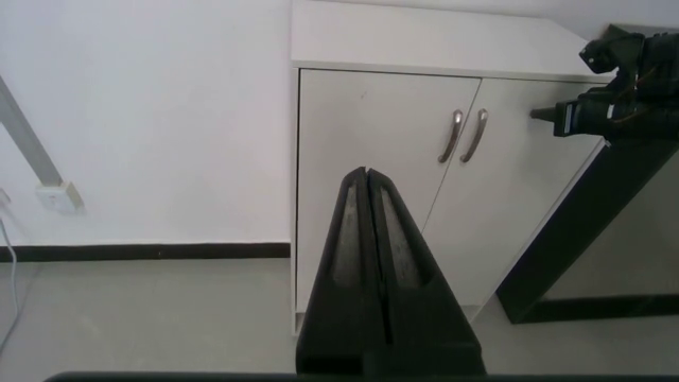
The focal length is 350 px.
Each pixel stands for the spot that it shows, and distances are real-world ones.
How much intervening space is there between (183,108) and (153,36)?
0.452ft

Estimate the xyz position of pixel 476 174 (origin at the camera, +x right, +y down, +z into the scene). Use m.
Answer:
(0.214, -0.031, 0.532)

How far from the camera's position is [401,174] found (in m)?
0.510

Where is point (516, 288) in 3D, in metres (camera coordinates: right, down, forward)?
(0.473, 0.248, 0.916)

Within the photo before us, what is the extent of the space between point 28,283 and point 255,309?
0.587 metres

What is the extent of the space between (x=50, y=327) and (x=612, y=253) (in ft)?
4.273

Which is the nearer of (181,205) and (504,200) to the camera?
(504,200)

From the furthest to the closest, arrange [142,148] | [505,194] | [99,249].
1. [99,249]
2. [142,148]
3. [505,194]

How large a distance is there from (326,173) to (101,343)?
74.0cm

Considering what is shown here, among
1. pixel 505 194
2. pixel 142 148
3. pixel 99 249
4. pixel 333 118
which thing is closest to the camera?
pixel 333 118

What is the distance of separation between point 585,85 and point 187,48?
62.0 centimetres

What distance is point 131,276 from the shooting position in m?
0.931

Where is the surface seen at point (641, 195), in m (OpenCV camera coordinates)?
(0.546, 0.002, 0.618)

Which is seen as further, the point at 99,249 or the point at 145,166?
the point at 99,249

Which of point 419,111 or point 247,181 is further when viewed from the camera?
point 247,181

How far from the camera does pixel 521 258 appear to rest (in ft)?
2.931

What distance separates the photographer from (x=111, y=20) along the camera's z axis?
0.571 metres

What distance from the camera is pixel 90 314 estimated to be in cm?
85.6

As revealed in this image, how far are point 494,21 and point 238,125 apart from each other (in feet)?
1.678

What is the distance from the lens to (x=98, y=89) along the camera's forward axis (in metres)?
0.644

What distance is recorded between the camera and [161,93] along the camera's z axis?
66.1cm

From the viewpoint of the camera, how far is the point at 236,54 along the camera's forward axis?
0.625 metres

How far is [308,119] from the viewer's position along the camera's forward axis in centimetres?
42.0
